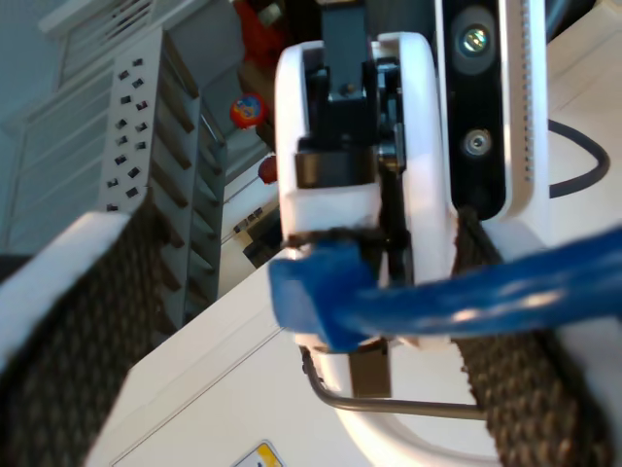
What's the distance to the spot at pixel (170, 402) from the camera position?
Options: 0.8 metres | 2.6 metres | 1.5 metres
1.5 metres
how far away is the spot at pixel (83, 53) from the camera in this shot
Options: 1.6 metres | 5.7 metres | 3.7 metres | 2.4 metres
3.7 metres
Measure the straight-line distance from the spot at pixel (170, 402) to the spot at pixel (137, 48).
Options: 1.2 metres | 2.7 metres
2.7 metres
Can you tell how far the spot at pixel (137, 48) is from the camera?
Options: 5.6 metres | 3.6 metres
3.6 metres
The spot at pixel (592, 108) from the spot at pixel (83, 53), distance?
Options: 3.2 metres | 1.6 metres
3.2 metres
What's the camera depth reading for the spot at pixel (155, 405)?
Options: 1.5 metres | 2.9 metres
1.5 metres
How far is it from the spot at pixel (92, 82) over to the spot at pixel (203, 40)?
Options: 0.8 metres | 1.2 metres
0.8 metres
